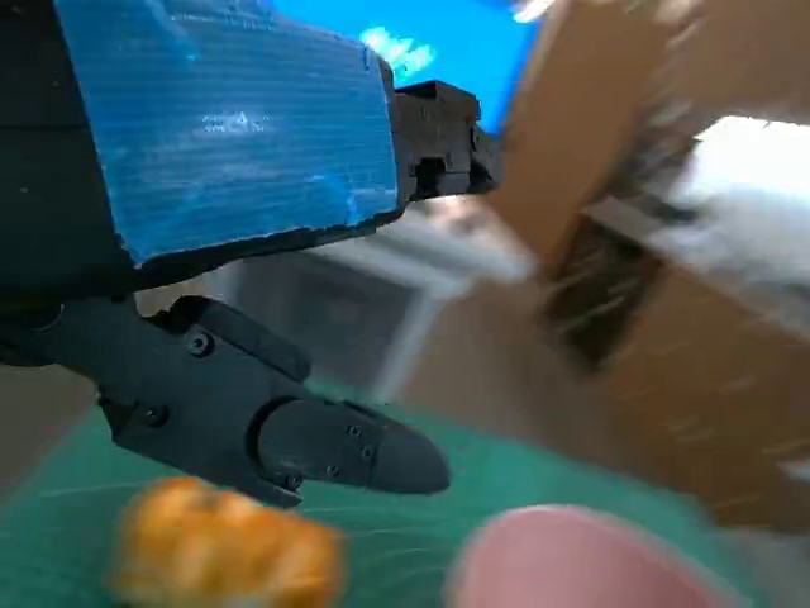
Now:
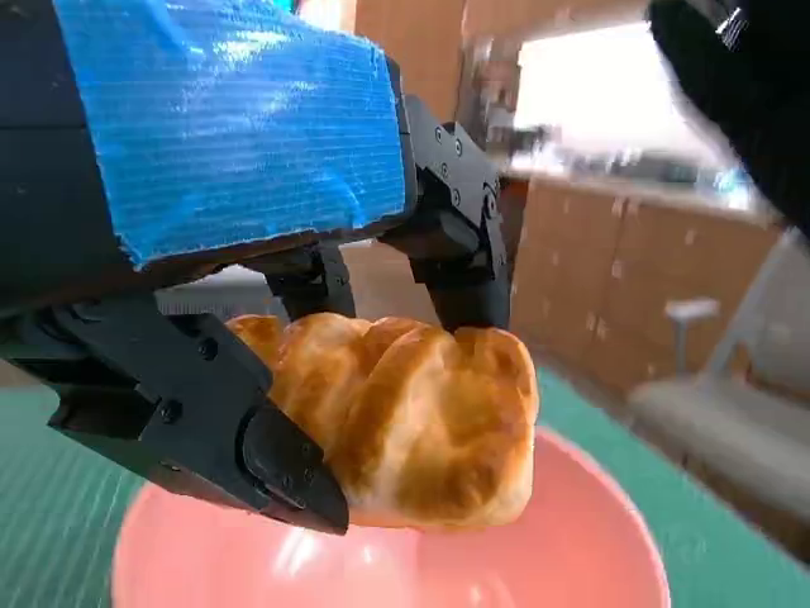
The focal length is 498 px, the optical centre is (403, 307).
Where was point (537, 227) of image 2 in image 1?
[659, 307]
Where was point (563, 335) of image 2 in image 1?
[647, 424]
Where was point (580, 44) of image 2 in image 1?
[777, 139]
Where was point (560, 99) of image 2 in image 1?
[731, 187]
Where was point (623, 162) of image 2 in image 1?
[779, 276]
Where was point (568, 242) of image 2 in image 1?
[688, 336]
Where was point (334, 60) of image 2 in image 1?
moved
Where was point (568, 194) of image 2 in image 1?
[707, 288]
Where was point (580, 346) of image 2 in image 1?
[661, 442]
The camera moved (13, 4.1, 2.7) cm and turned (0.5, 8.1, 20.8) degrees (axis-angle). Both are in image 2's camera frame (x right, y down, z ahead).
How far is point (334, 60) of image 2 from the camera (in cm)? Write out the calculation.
In image 1: it moved, so can't triangulate
Depth by eye ≈ 7.5 cm
